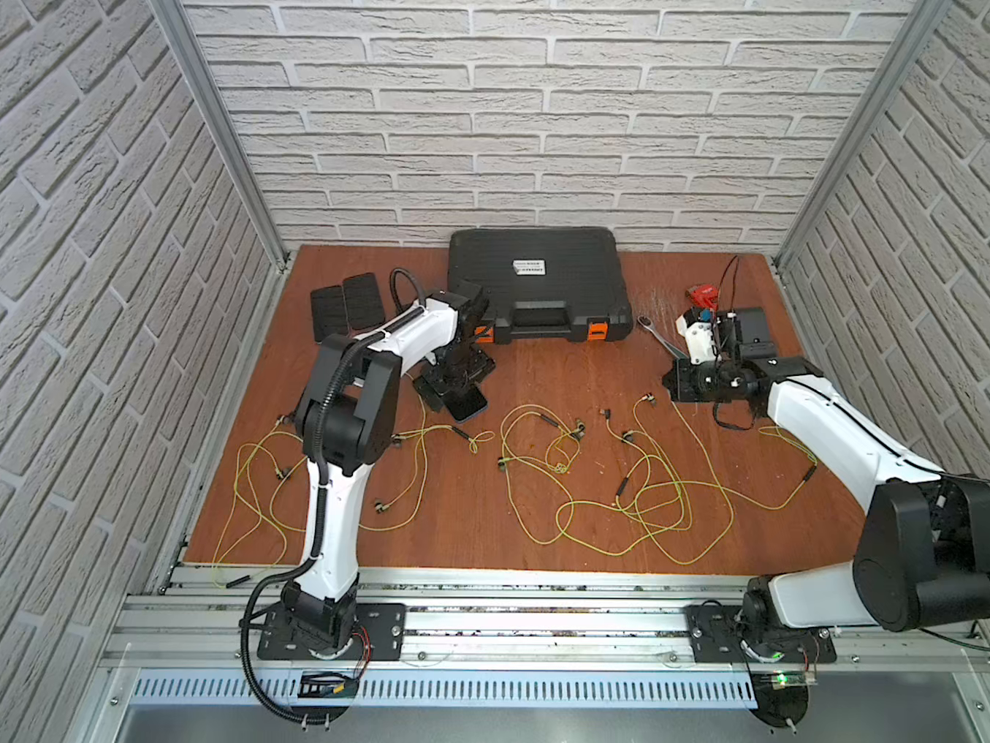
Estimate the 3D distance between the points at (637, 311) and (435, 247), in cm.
48.8
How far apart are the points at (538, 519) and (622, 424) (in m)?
0.23
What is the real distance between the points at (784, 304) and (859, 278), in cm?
17.9
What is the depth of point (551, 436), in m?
0.95
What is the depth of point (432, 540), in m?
0.84
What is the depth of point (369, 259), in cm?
122.9
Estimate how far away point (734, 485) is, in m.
0.90
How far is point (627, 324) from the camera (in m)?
1.05
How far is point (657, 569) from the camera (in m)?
0.81
